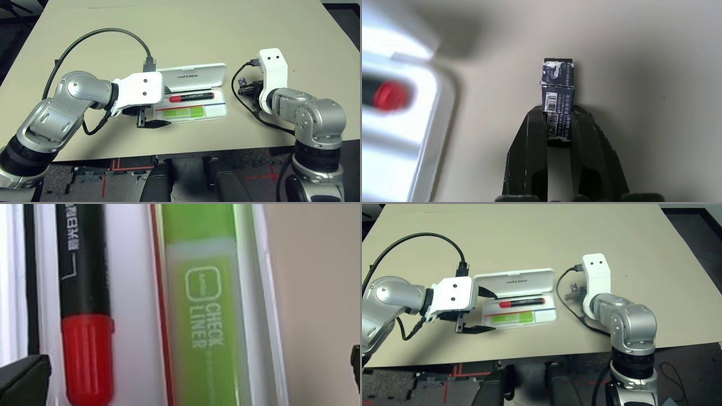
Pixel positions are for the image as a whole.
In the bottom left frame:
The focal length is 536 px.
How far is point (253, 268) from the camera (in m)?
0.184
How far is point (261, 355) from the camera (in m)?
0.179
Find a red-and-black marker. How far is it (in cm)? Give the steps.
Pixel: (76, 295)
Opposite edges: (57, 247), (105, 245)
Apparent span = √((105 - 57)² + (247 - 245)²) = 48 px
True span ≈ 1.6 cm
Depth = focal length × true span / apparent span = 536 × 1.6 / 48 = 17.9 cm
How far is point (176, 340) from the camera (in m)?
0.177
